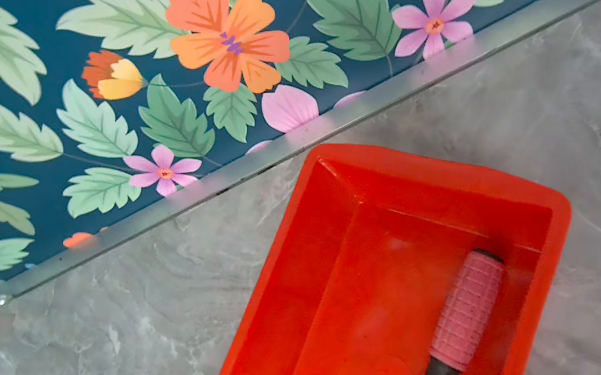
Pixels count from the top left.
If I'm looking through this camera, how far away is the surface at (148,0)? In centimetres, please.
27.2

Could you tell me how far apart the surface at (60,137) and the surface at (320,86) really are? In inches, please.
7.6

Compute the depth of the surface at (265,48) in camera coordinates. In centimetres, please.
30.3

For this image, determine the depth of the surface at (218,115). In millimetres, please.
341

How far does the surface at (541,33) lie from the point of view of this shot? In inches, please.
10.5

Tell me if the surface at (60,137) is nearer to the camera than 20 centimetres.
no

